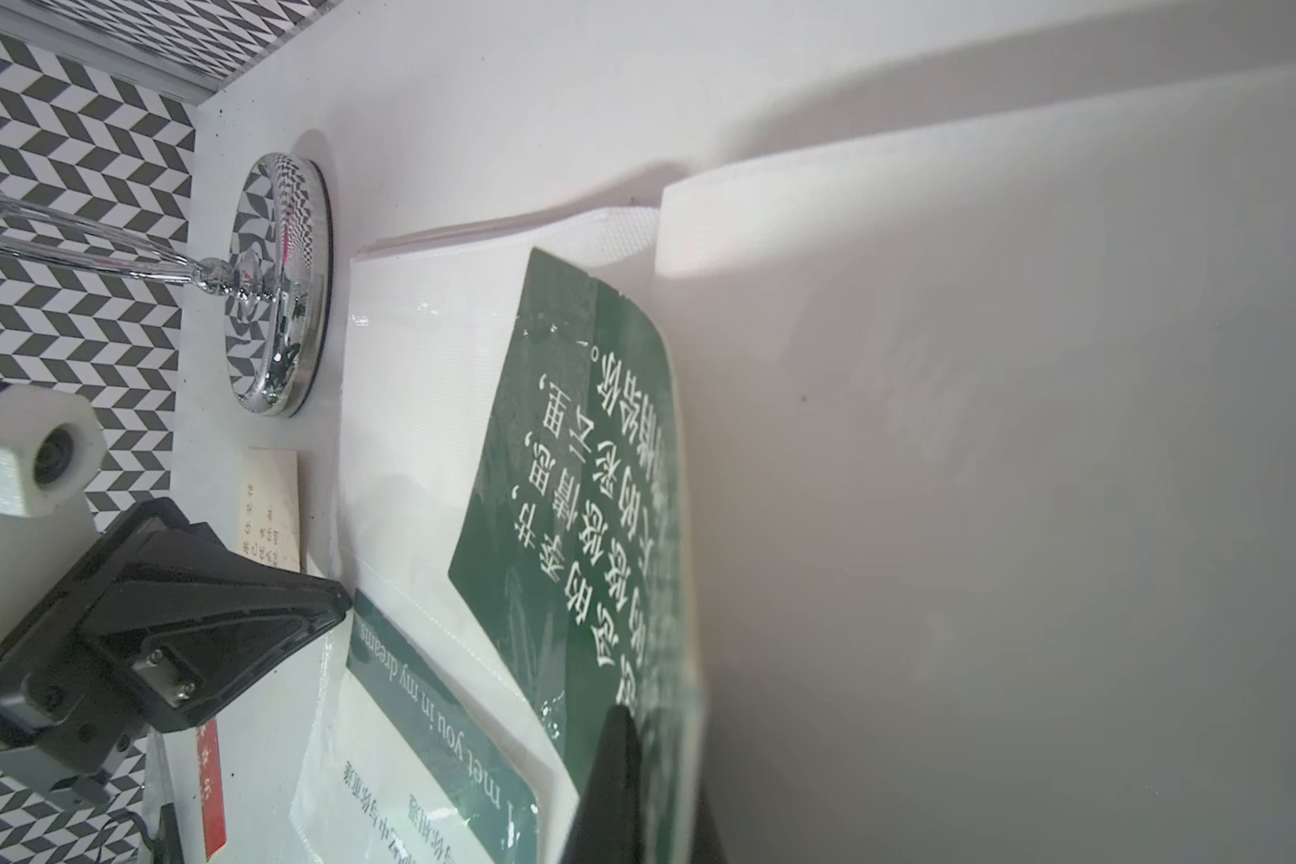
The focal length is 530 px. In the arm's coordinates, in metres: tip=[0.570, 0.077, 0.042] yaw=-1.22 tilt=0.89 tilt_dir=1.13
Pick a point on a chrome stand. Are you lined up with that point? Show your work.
Chrome stand: pixel (274, 274)
Where the gripper would land, going straight down: (696, 682)
Error right in the picture ≈ -0.273 m
Error up in the picture ≈ 0.152 m
Picture right, in the arm's axes = (cos(yaw), sin(yaw)) = (cos(-1.22), sin(-1.22)) = (0.344, -0.939)
Picture up, in the arm's axes = (-sin(yaw), cos(yaw)) = (0.939, 0.344)
Move = error right × picture right + error up × picture up = -0.273 × (0.344, -0.939) + 0.152 × (0.939, 0.344) = (0.049, 0.309) m
Goal = tip + move = (0.570, 0.077) + (0.049, 0.309) = (0.619, 0.386) m
Distance to move = √(0.049² + 0.309²) = 0.313 m
Lined up (within 0.02 m)? 0.313 ≥ 0.02, so no
